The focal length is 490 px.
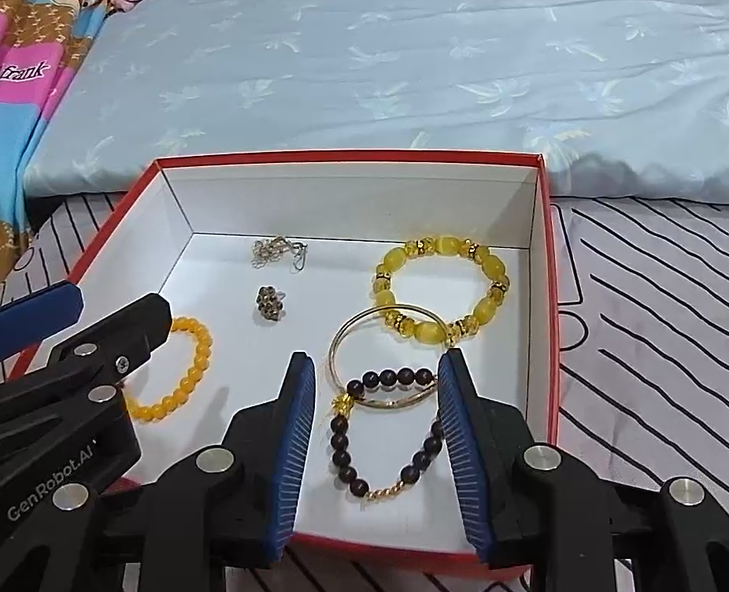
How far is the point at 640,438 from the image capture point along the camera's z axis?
0.189 meters

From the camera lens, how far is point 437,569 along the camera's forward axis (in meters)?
0.155

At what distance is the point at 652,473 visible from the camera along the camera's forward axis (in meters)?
0.177

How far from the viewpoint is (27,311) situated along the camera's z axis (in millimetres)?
156

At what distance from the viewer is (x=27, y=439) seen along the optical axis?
8.3cm

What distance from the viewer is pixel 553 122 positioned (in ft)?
0.912

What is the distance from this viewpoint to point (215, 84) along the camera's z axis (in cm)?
38.6

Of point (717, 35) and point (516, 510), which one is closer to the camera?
point (516, 510)

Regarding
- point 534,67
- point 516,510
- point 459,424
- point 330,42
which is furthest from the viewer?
point 330,42

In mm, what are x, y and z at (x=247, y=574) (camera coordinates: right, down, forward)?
(-50, 121, 182)

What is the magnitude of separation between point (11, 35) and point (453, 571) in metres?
0.729

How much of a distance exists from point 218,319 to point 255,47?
0.966ft

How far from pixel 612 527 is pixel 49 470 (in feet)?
0.340

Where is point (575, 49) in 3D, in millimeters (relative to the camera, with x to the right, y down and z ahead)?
(179, -204, 345)

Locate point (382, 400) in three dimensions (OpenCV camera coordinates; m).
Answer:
(0.008, 0.049, 0.226)

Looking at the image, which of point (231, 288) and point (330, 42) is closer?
point (231, 288)

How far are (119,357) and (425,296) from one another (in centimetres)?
16.7

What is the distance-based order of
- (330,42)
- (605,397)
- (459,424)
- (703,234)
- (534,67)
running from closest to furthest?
1. (459,424)
2. (605,397)
3. (703,234)
4. (534,67)
5. (330,42)

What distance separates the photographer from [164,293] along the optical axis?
0.966ft

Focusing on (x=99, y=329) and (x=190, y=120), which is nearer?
(x=99, y=329)

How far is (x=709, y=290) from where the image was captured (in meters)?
0.224

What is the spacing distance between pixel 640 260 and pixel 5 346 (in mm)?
310

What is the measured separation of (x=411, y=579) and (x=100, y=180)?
354 millimetres
